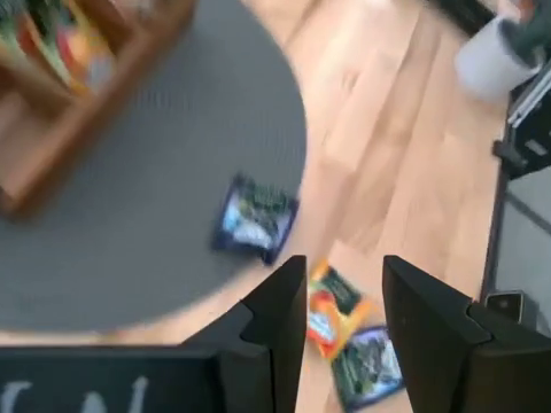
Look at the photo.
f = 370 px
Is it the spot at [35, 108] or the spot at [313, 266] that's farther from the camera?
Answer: spot at [313, 266]
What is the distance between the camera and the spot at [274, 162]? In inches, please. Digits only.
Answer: 14.1
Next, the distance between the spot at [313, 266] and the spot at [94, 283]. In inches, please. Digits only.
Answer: 6.9
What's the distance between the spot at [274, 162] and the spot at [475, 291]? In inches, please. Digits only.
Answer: 10.8
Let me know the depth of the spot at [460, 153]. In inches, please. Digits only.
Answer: 18.5
